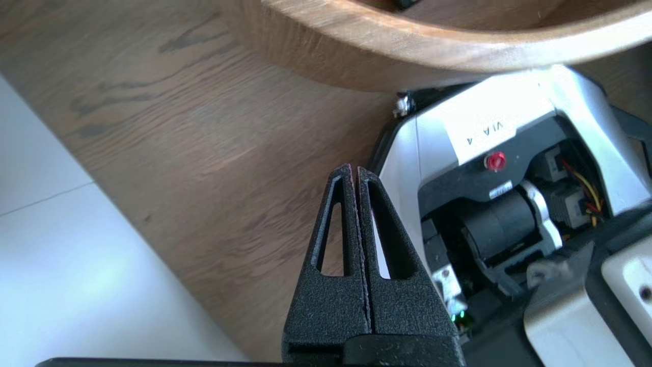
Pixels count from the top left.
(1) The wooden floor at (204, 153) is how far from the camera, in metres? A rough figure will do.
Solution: 0.66 metres or so.
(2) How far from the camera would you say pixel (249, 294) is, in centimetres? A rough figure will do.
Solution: 77 centimetres or so.
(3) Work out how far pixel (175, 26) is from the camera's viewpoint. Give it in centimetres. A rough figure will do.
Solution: Estimated at 61 centimetres.
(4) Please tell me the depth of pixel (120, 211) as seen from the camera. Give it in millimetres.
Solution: Depth: 654 millimetres.
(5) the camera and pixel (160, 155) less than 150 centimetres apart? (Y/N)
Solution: Y.
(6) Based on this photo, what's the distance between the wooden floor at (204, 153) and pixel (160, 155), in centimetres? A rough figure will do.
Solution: Close to 8 centimetres.
